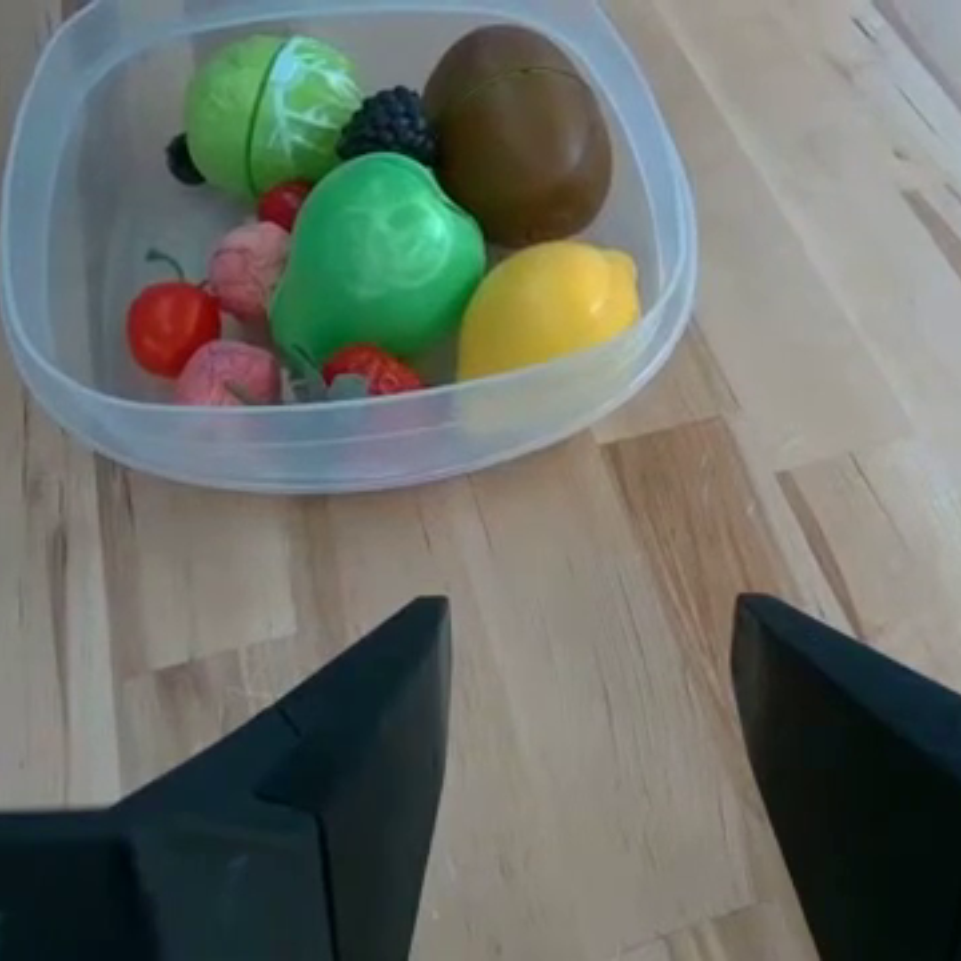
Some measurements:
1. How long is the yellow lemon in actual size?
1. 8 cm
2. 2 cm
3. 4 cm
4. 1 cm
3
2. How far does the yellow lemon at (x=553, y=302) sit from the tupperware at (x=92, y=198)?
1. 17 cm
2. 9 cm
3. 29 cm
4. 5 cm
1
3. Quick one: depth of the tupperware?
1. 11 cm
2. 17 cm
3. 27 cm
3
